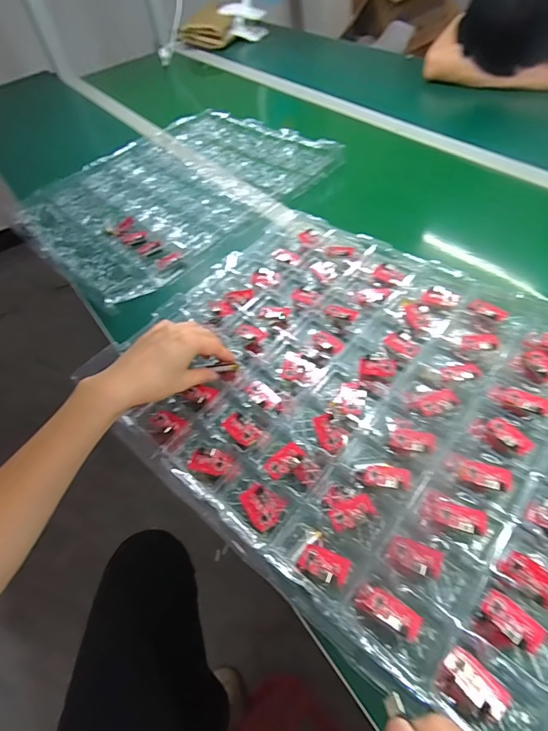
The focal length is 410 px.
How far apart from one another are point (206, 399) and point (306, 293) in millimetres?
177

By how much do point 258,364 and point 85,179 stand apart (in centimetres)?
55.7

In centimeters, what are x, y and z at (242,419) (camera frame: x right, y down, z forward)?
(-3.0, 5.2, 39.1)

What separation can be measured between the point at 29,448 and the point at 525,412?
16.65 inches

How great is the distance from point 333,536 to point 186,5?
53.27 inches

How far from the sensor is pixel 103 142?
1.115 meters

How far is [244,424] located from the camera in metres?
0.388

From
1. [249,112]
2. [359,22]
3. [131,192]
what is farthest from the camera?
[359,22]

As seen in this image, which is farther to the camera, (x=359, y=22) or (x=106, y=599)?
(x=359, y=22)

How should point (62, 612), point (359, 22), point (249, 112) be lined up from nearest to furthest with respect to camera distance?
point (62, 612) → point (249, 112) → point (359, 22)

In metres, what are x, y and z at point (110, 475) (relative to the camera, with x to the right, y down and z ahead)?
(-0.486, 0.328, 1.212)

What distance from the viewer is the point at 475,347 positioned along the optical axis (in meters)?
0.416

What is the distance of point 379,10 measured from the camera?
1.836 meters

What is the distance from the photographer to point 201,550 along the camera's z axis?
1.050m

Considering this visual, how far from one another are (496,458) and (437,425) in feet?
0.174

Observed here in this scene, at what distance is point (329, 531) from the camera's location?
32.9 centimetres

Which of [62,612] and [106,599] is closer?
[106,599]

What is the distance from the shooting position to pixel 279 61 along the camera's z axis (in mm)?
1239

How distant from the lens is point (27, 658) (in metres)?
0.986

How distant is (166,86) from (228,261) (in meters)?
1.092

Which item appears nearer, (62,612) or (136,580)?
(136,580)

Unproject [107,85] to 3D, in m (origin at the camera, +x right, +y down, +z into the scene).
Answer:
(-0.482, -0.813, 1.183)

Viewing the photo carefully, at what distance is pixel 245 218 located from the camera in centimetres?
61.6
